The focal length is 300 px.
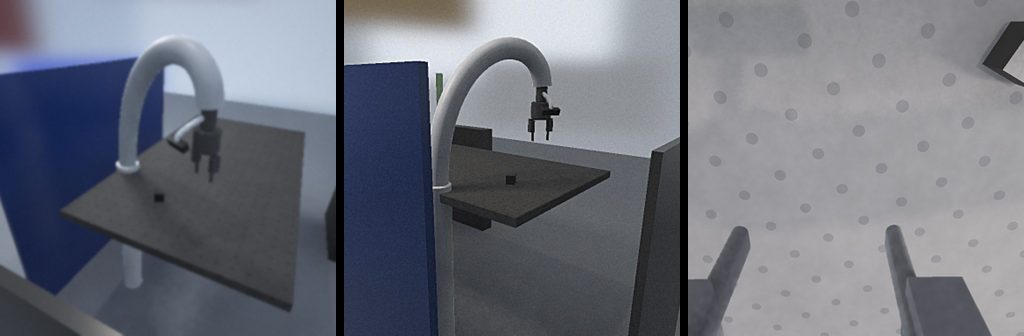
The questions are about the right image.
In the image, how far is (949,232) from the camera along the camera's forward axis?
0.986 ft

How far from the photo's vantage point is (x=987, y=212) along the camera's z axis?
11.50 inches

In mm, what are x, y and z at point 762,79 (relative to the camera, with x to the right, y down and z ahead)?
(-73, -68, 230)

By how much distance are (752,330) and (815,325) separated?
0.075 metres

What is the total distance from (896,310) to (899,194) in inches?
6.01

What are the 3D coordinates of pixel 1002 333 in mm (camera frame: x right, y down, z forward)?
(175, 198, 368)

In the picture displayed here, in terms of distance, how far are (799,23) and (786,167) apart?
0.380 feet

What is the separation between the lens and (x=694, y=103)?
23.6cm

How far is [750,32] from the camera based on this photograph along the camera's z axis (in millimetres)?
216

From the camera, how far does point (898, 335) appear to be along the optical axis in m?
0.364

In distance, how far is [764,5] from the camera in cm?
20.9

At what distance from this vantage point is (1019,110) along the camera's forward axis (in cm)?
25.0

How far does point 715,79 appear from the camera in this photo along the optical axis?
0.229 m

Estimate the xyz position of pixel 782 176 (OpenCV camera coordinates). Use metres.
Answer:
(-0.065, 0.008, 0.267)

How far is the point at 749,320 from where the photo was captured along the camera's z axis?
1.131ft
